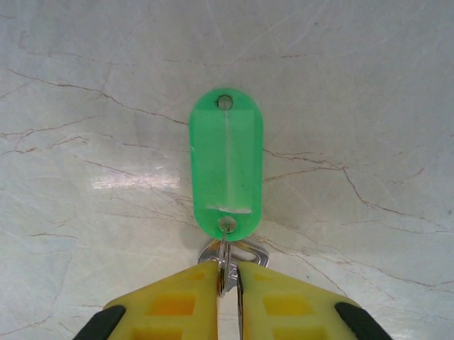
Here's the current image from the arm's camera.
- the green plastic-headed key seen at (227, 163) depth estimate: 8 cm
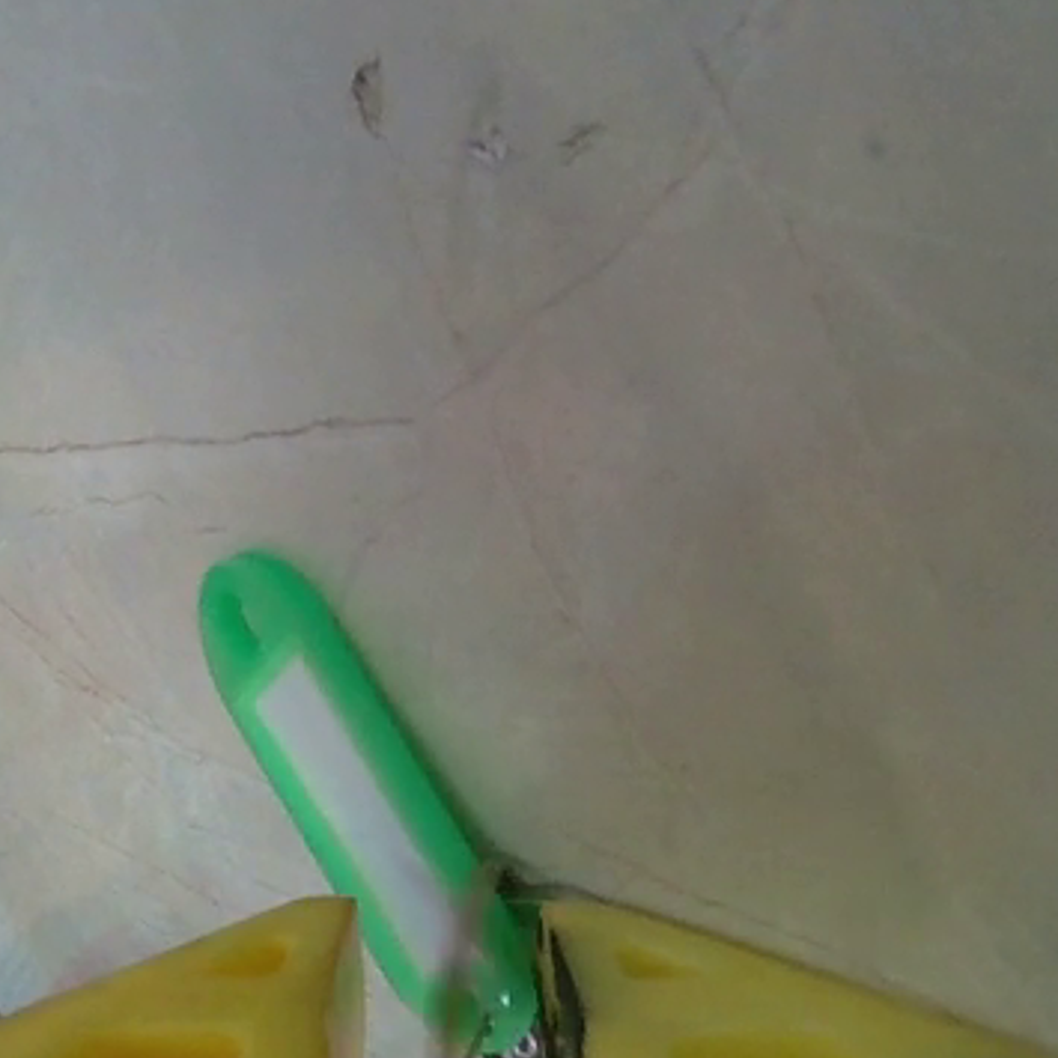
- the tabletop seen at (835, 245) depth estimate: 6 cm
